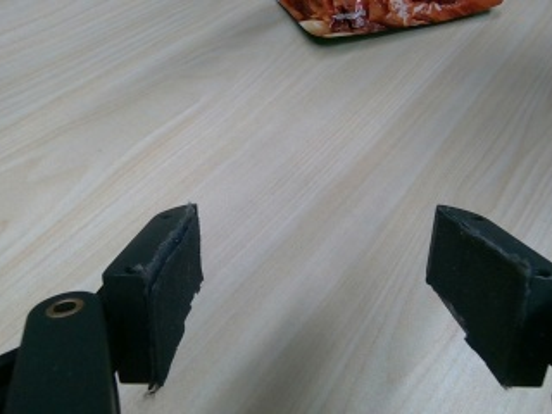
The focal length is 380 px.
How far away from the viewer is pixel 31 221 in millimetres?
171

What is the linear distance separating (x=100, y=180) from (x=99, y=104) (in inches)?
2.14

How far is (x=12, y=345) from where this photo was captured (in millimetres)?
143

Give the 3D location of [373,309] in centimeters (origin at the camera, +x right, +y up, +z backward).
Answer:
(4.1, -4.3, -15.5)

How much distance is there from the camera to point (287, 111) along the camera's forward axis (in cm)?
21.5

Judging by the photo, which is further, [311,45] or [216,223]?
[311,45]

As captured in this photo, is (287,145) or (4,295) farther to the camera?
(287,145)

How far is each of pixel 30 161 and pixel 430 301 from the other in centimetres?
20.2

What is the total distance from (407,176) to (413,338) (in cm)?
8.3

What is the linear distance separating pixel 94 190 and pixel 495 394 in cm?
19.3

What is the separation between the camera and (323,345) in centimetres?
14.6

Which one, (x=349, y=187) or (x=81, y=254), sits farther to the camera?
(x=349, y=187)

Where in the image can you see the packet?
(383, 12)

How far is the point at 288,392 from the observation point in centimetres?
13.7

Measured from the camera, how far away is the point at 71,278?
15.7cm

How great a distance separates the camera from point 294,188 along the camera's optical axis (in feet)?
0.609

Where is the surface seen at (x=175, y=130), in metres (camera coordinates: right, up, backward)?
(-0.054, 0.042, -0.204)

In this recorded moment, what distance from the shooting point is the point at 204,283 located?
6.23 inches
